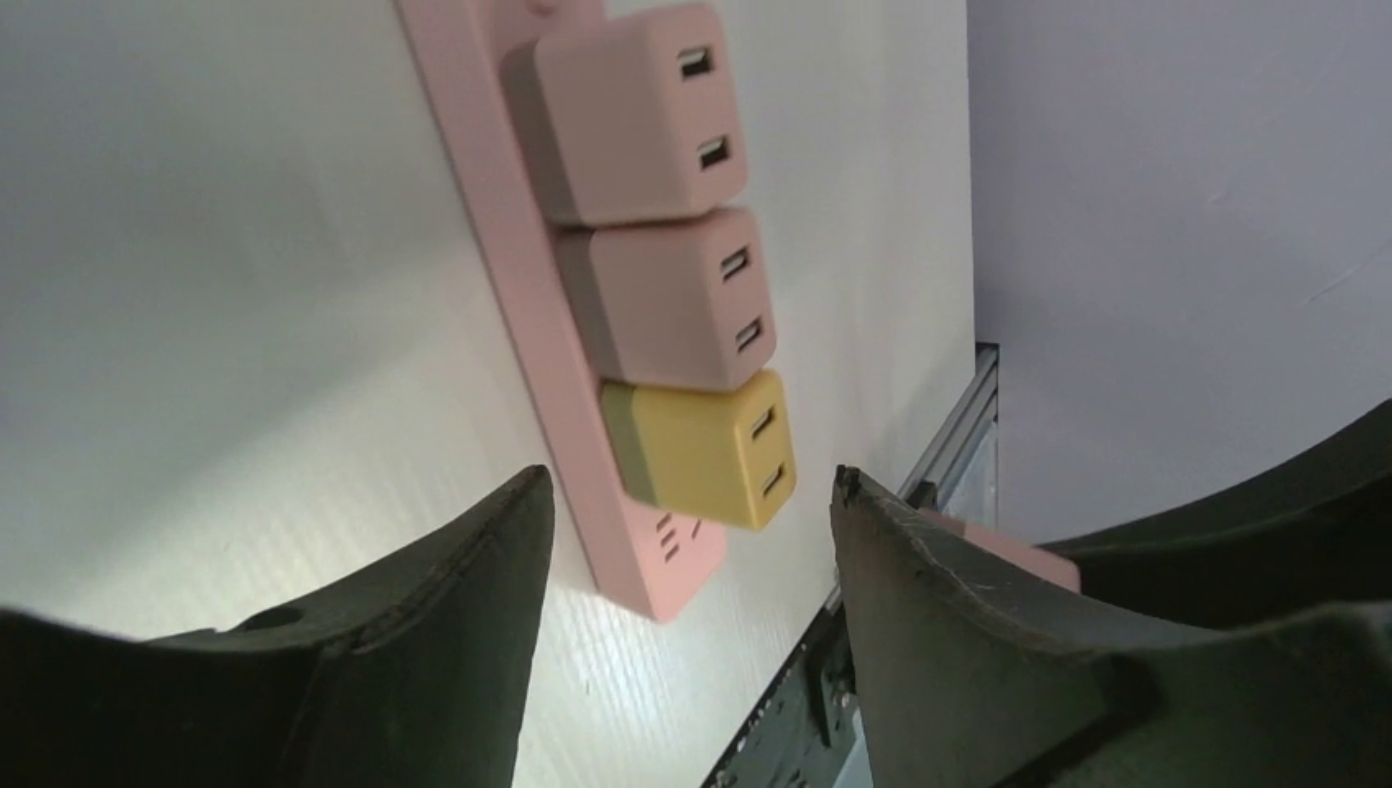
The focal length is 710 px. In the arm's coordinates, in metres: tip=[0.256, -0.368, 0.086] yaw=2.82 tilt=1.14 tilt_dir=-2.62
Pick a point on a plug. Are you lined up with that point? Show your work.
Plug: at (703, 444)
Going straight down, the gripper lands at: (462, 441)
Gap right in the image ~ 0.027 m
Gap up in the image ~ 0.002 m
Image right, in the arm's axes = (cos(yaw), sin(yaw)) = (cos(2.82), sin(2.82)) = (-0.949, 0.316)
Image up, in the arm's axes = (-sin(yaw), cos(yaw)) = (-0.316, -0.949)
Move = gap right * image right + gap up * image up = 0.027 * (-0.949, 0.316) + 0.002 * (-0.316, -0.949) = (-0.026, 0.007) m
Goal = tip + move = (0.256, -0.368) + (-0.026, 0.007) = (0.230, -0.361) m
Length of the move = sqrt((-0.026)**2 + 0.007**2) = 0.027 m
Lined up (within 0.02 m)? 0.027 >= 0.02, so no
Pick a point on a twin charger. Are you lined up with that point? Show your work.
Twin charger: at (621, 86)
Going straight down, the gripper lands at: (462, 441)
Gap right in the image ~ -0.006 m, after correcting for the viewing angle (in raw pixels, the point is right of the landing spot)
Gap up in the image ~ 0.080 m
Image right, in the arm's axes = (cos(yaw), sin(yaw)) = (cos(2.82), sin(2.82)) = (-0.949, 0.316)
Image up, in the arm's axes = (-sin(yaw), cos(yaw)) = (-0.316, -0.949)
Move = gap right * image right + gap up * image up = -0.006 * (-0.949, 0.316) + 0.080 * (-0.316, -0.949) = (-0.020, -0.078) m
Goal = tip + move = (0.256, -0.368) + (-0.020, -0.078) = (0.236, -0.446) m
Length of the move = sqrt((-0.020)**2 + (-0.078)**2) = 0.081 m
Lined up (within 0.02 m)? 0.081 >= 0.02, so no
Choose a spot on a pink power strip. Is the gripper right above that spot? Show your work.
Pink power strip: at (654, 554)
Going straight down, the gripper lands at: (462, 441)
Gap right in the image ~ 0.050 m
Gap up in the image ~ -0.042 m
Image right, in the arm's axes = (cos(yaw), sin(yaw)) = (cos(2.82), sin(2.82)) = (-0.949, 0.316)
Image up, in the arm's axes = (-sin(yaw), cos(yaw)) = (-0.316, -0.949)
Move = gap right * image right + gap up * image up = 0.050 * (-0.949, 0.316) + (-0.042) * (-0.316, -0.949) = (-0.034, 0.056) m
Goal = tip + move = (0.256, -0.368) + (-0.034, 0.056) = (0.222, -0.312) m
Length of the move = sqrt((-0.034)**2 + 0.056**2) = 0.066 m
Lined up (within 0.02 m)? 0.066 >= 0.02, so no
